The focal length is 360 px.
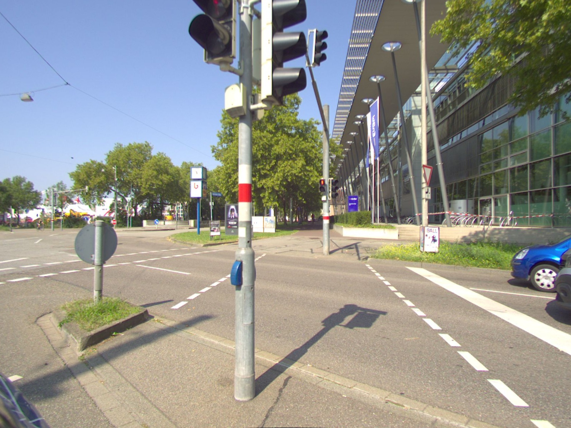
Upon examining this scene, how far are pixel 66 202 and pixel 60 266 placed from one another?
63.5 m

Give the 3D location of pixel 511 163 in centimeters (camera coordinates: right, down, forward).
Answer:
(1788, -387, 2793)

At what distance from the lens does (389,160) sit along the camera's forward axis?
136 ft

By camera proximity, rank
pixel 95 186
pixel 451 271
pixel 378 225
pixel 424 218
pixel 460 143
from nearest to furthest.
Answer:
pixel 451 271 < pixel 424 218 < pixel 378 225 < pixel 460 143 < pixel 95 186

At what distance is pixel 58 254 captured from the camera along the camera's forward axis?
15401mm

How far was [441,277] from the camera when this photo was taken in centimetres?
969

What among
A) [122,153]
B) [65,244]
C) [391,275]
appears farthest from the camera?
[122,153]

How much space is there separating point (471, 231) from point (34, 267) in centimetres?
2239

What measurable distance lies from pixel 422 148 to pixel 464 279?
205 inches

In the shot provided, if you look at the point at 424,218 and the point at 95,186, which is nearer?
the point at 424,218

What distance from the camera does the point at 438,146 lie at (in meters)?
25.9

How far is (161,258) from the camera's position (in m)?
14.5

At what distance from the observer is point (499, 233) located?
21.0 meters

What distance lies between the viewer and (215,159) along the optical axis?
41.9 meters

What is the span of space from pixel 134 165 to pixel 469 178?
61455mm

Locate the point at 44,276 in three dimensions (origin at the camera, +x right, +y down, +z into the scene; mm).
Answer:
(-6198, 1565, 9222)

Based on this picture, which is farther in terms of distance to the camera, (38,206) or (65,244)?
(38,206)

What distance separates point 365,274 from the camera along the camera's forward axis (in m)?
10.3

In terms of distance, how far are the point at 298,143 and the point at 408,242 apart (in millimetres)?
25672

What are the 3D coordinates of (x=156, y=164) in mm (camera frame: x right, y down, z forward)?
(-25212, -9364, 70164)

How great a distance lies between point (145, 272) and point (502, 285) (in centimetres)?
937

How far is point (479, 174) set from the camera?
1305 inches

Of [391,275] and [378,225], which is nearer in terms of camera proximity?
[391,275]
